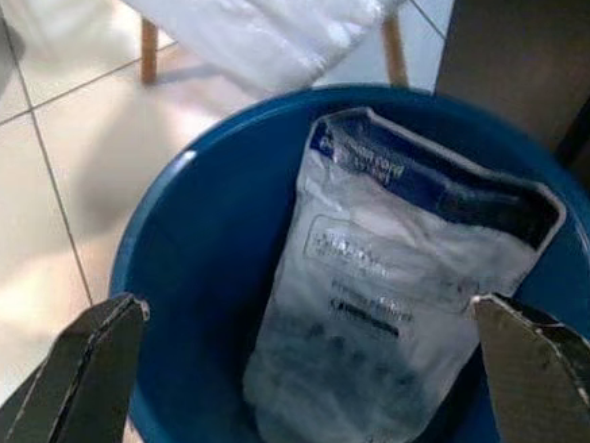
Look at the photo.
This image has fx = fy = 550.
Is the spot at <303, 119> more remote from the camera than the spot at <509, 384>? Yes
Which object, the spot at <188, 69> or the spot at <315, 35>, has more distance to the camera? spot at <188, 69>
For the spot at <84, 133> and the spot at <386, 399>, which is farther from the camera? spot at <84, 133>
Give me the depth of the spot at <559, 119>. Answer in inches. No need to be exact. 15
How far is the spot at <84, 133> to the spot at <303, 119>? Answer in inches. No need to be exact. 20
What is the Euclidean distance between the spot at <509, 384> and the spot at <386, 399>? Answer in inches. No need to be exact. 17
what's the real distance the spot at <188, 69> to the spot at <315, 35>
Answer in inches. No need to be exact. 14
